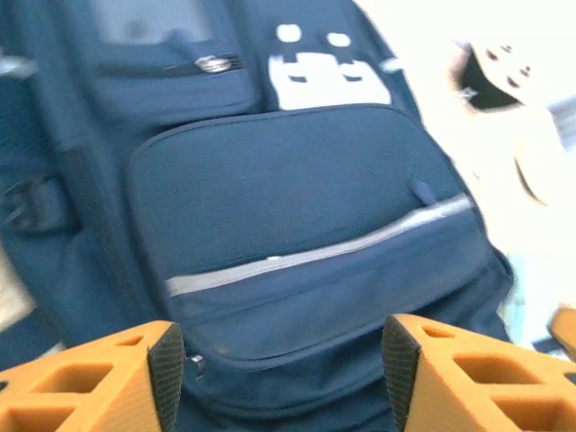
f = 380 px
Q1. gap between jaw tips and the backpack at <203, 150>, in centimeters? Leave out the unit.
A1. 17.0

Q2. Do you know how far the fingertips are from the strap buckle at <37, 207>, in centimeters? Leave out the unit.
A2. 18.7

